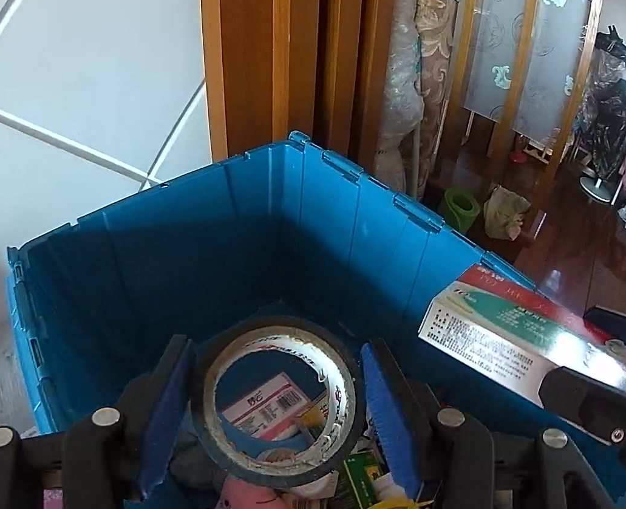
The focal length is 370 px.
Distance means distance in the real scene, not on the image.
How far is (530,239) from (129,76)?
4.427 feet

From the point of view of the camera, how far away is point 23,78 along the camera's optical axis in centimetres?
40.5

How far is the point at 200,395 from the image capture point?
104 millimetres

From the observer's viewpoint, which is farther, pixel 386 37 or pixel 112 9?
pixel 386 37

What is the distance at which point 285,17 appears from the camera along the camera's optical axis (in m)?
0.576

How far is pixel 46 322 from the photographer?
27.5cm

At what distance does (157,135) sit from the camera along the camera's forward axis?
672mm

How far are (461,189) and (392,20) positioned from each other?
722 mm

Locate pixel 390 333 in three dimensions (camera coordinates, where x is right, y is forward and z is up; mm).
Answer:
(105, 488, -106)

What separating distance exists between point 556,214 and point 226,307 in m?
2.771

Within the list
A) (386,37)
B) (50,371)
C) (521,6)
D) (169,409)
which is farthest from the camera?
(521,6)

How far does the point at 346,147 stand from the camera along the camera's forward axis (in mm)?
929

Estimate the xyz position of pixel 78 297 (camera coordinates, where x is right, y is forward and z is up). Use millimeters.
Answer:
(-288, 393, -55)

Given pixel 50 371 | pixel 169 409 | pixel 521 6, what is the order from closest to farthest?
pixel 169 409 → pixel 50 371 → pixel 521 6

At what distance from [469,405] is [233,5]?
0.697 m

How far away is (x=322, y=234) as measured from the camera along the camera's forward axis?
1.720 ft

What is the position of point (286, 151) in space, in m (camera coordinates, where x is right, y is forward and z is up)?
(-0.035, 0.508, 0.144)

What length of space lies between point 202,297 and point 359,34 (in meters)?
0.655

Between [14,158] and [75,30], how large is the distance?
0.237 meters

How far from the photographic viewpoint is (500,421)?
379 mm

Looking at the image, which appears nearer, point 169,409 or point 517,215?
point 169,409

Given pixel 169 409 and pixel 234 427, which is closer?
pixel 169 409

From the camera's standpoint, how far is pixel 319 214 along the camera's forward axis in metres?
0.515
